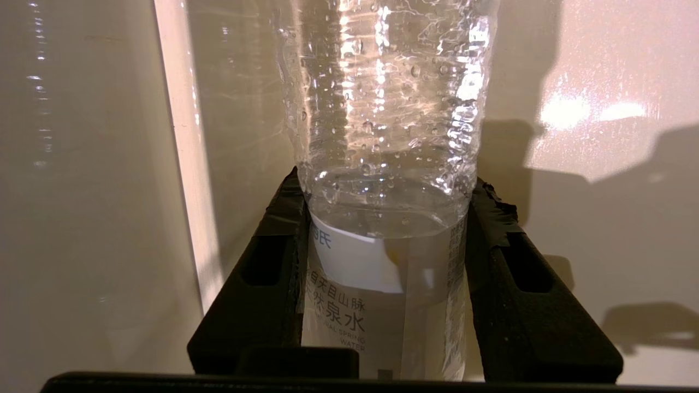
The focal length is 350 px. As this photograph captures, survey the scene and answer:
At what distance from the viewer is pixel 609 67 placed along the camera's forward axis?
0.390 feet

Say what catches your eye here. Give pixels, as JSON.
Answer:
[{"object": "bottle", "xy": [383, 163]}]

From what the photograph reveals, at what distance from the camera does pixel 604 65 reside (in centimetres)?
11.9

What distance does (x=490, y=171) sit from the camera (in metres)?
0.134

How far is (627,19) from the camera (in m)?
0.113
